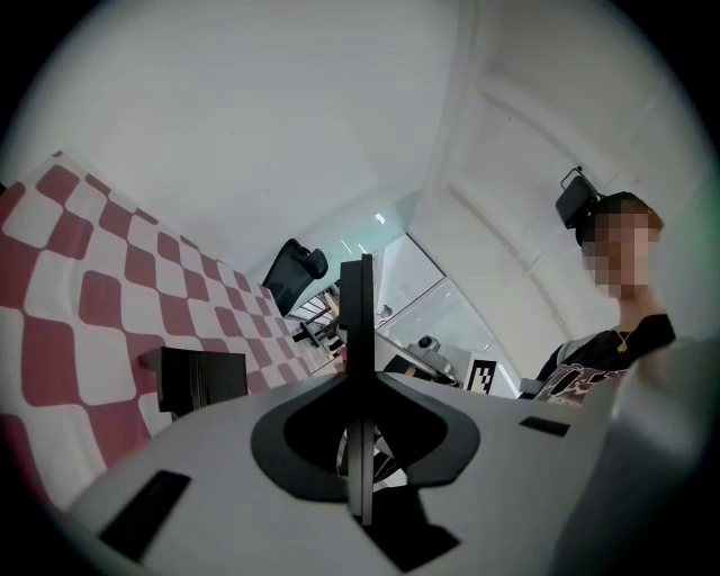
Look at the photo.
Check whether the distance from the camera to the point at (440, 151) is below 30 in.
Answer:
no
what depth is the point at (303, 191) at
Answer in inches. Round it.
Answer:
40 in
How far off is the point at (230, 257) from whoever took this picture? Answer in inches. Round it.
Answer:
41 in
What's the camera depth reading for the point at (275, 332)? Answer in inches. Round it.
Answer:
21 in
